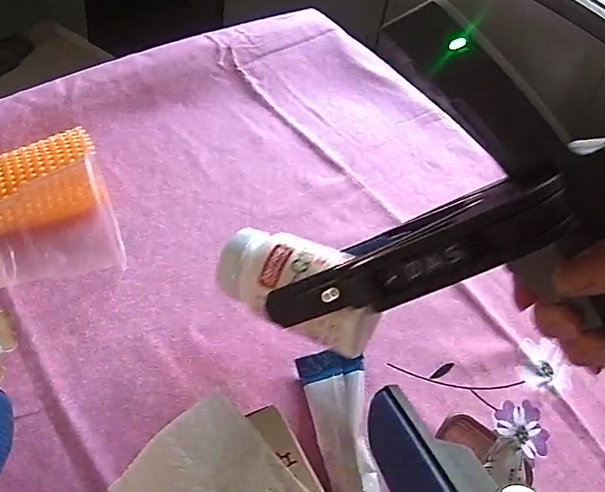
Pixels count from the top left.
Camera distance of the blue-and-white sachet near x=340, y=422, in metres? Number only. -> 0.265
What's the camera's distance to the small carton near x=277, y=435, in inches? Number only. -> 9.5
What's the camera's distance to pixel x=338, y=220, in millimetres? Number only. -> 385
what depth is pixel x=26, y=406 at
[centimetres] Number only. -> 25.2
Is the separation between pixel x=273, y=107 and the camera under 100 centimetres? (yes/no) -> Yes
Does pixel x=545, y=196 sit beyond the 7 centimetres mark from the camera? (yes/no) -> Yes
